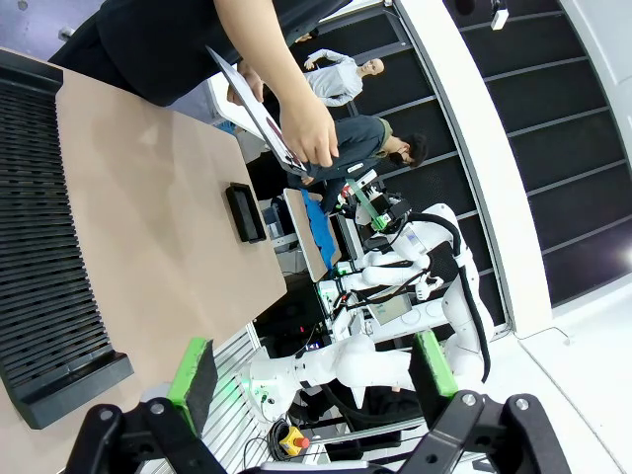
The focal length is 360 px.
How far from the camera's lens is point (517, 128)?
4.179 meters

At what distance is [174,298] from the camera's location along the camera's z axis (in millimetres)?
642

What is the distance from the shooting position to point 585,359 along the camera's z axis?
305.3 cm

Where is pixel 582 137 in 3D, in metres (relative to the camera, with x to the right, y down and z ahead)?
(3.814, -1.497, 3.954)

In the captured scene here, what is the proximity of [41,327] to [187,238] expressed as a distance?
440 mm

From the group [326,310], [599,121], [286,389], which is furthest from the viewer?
[599,121]

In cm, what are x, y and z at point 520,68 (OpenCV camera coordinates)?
(286.9, -242.8, 400.7)

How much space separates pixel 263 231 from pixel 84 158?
70.1 cm

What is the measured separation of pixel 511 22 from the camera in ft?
12.827

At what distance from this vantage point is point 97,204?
509mm

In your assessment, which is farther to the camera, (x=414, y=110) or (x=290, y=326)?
(x=414, y=110)

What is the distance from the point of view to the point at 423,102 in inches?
179.03

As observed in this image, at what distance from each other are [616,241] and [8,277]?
20.165 ft

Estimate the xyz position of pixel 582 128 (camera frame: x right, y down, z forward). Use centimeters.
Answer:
(381.9, -162.7, 392.9)

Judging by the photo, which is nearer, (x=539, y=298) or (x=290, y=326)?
(x=290, y=326)

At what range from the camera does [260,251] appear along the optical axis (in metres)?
1.132

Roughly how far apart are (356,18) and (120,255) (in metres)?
5.227

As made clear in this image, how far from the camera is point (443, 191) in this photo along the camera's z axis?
4.710 m

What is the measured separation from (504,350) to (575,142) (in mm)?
3105

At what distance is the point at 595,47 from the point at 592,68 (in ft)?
1.241

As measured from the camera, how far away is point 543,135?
4.108 metres

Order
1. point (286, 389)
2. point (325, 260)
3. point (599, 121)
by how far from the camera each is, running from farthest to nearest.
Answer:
point (599, 121) → point (325, 260) → point (286, 389)

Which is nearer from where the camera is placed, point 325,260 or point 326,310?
point 326,310
